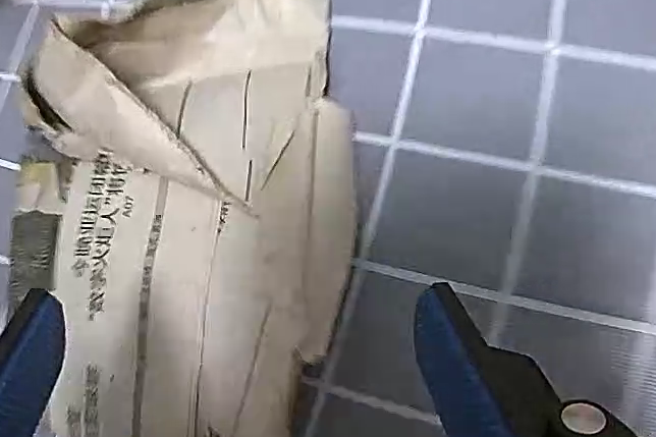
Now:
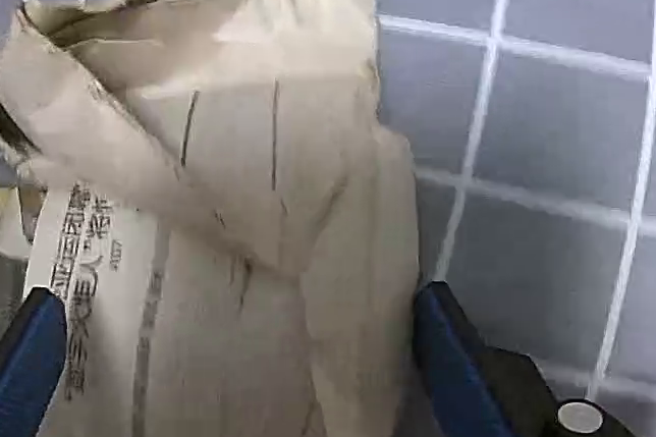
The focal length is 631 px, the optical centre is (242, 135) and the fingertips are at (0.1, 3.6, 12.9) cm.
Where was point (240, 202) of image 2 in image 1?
[219, 160]
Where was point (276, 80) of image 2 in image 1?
[249, 70]
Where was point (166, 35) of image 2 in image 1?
[166, 39]
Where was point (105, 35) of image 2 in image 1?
[119, 40]
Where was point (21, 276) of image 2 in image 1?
[57, 229]
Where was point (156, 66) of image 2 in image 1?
[159, 63]
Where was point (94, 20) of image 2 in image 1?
[111, 30]
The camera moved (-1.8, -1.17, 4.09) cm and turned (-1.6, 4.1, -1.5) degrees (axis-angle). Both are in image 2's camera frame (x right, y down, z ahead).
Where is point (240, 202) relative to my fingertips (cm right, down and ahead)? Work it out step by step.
Same point in image 1: (219, 160)
Lens distortion: small
Corrected for the turn = (219, 160) rotated by (1.6, -4.1, 1.5) degrees = (173, 141)
Disparity in x = 173 - 240 = -67 px
Pixels from centre = 173 - 242 = -69 px
Depth = (focal length × move right - pixels from centre × move ahead) / disparity = (631 × (-1.8) - (-69) × 4.09) / (-67) = (-1135.8 - (-282.21)) / (-67) = -853.59 / (-67) = 12.7 cm
Right of the camera = (x - centre x) × depth / focal length = (240 - 242) × 12.7 / 631 = 0.0 cm
Down from the camera = (y - centre y) × depth / focal length = (202 - 135) × 12.7 / 631 = 1.3 cm
Offset = (right, down, depth) - fingertips = (0.0, 1.3, 12.7) - (0.1, 3.6, 12.9) = (-0.1, -2.3, -0.2) cm
Between the fingers? no
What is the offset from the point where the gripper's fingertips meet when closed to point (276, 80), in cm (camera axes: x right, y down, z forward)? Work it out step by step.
Same point in image 1: (249, 70)
Lens distortion: small
Corrected for the turn = (249, 70) rotated by (1.6, -4.1, 1.5) degrees = (206, 52)
Disparity in x = 206 - 276 = -70 px
Pixels from centre = 206 - 242 = -36 px
Depth = (focal length × move right - pixels from centre × move ahead) / disparity = (631 × (-1.8) - (-36) × 4.09) / (-70) = (-1135.8 - (-147.24)) / (-70) = -988.56 / (-70) = 14.1 cm
Right of the camera = (x - centre x) × depth / focal length = (276 - 242) × 14.1 / 631 = 0.8 cm
Down from the camera = (y - centre y) × depth / focal length = (80 - 135) × 14.1 / 631 = -1.2 cm
Offset = (right, down, depth) - fingertips = (0.8, -1.2, 14.1) - (0.1, 3.6, 12.9) = (0.7, -4.8, 1.2) cm
Between the fingers? no
